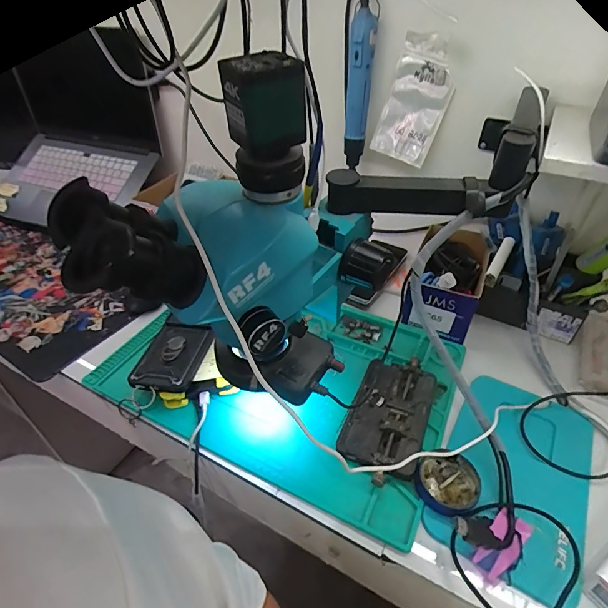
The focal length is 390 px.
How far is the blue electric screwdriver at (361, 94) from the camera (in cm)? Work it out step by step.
Opposite edges: (366, 0), (347, 166)
True size across the line of sight ≈ 25.2 cm
Size in pixels = √((366 - 347)² + (166 - 0)²) = 167 px
Distance from the camera = focal length · true size / size in pixels = 390 · 25.2 / 167 = 58.9 cm
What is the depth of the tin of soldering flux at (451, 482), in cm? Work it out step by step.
Opposite edges: (414, 485), (481, 485)
True size across the line of sight ≈ 6.8 cm
Size in pixels = 481 - 414 = 67 px
Distance from the camera = focal length · true size / size in pixels = 390 · 6.8 / 67 = 39.6 cm
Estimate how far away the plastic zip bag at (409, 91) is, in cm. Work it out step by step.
Opposite edges: (439, 35), (398, 160)
True size across the line of sight ≈ 19.5 cm
Size in pixels = √((439 - 398)² + (160 - 35)²) = 132 px
Distance from the camera = focal length · true size / size in pixels = 390 · 19.5 / 132 = 57.6 cm
